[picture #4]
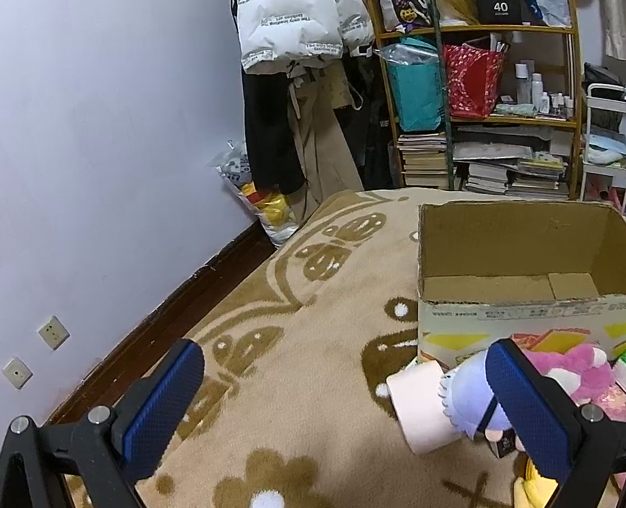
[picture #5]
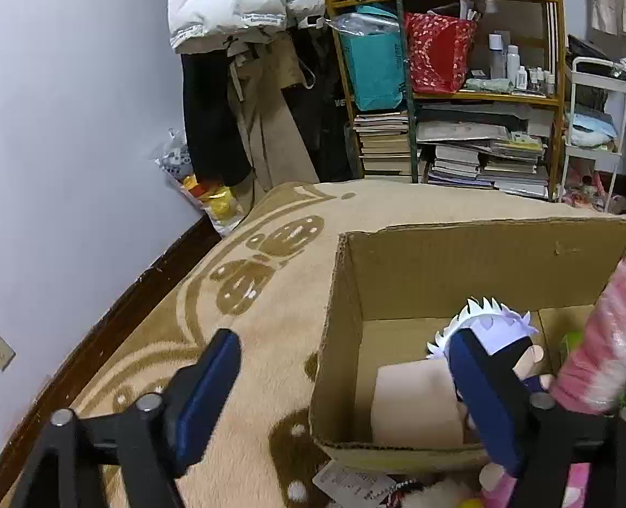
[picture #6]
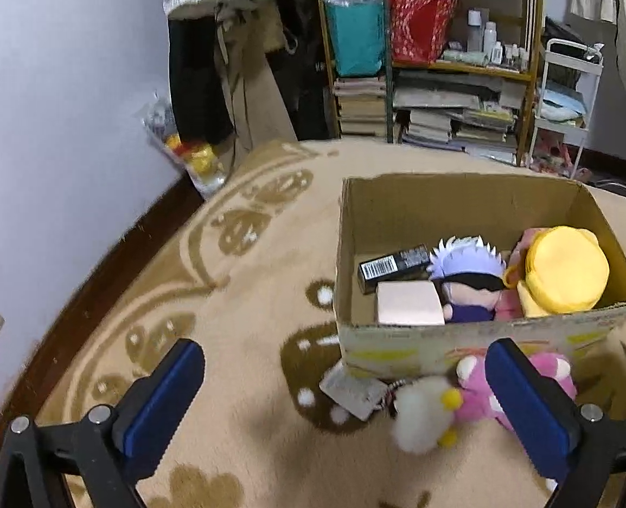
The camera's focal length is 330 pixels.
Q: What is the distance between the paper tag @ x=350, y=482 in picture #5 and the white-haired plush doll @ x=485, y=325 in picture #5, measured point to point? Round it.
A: 15 cm
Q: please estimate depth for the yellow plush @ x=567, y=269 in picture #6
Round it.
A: 21 cm
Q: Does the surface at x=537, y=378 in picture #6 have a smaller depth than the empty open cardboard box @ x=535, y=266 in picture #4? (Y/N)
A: Y
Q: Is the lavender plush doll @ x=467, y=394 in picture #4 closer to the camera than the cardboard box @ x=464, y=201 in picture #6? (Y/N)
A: Y
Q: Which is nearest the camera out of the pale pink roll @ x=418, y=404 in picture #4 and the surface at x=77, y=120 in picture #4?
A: the pale pink roll @ x=418, y=404 in picture #4
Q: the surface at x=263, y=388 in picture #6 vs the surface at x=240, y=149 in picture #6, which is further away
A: the surface at x=240, y=149 in picture #6
